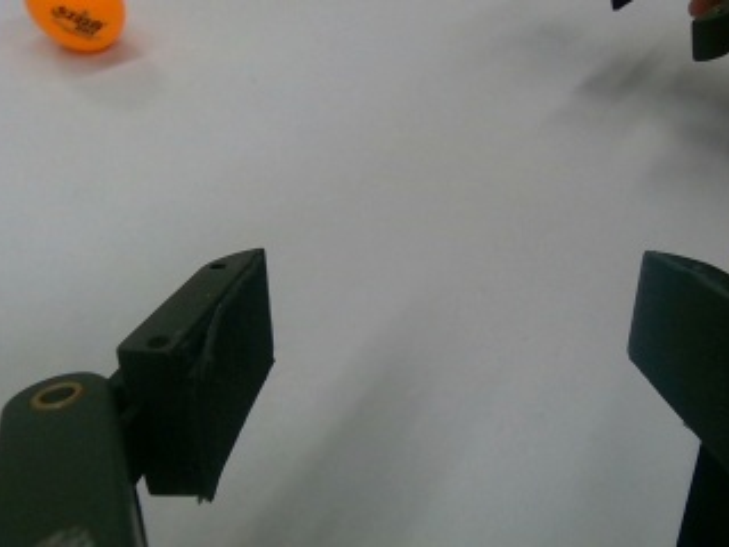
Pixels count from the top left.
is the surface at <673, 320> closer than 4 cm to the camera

no

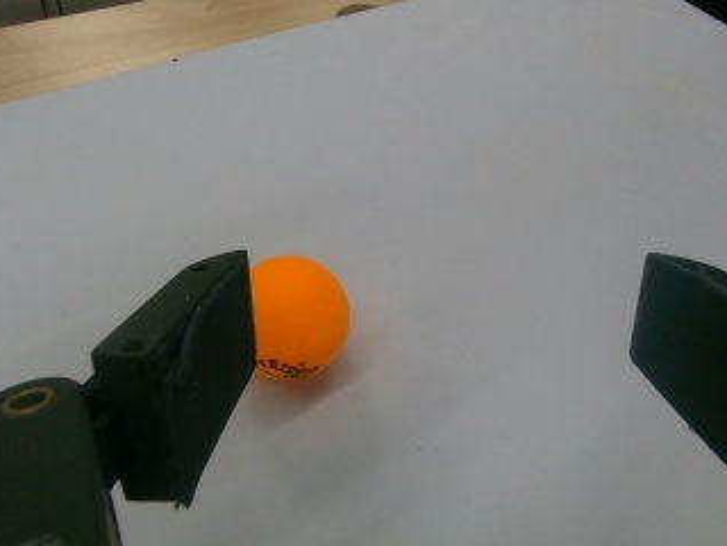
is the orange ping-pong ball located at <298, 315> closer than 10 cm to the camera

no

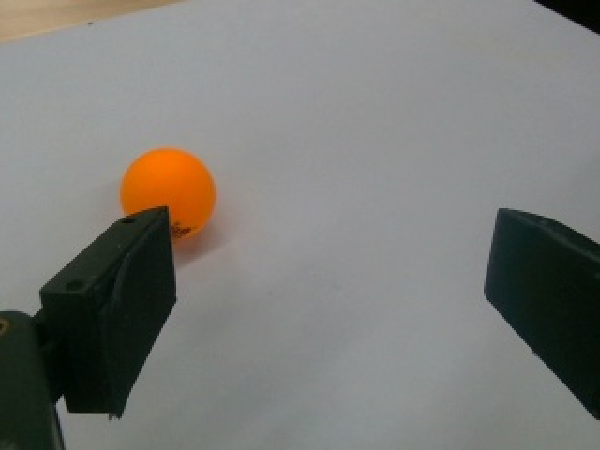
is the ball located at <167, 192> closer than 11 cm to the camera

no

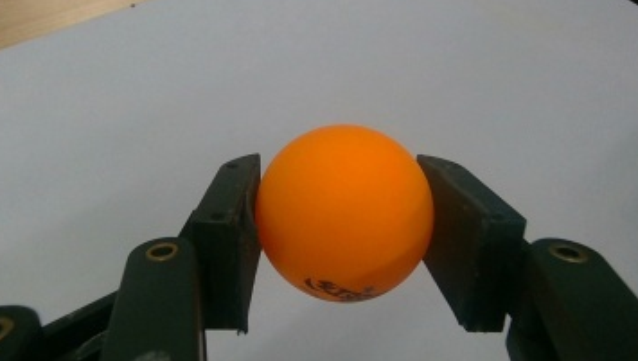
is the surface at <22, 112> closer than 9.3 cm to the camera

no

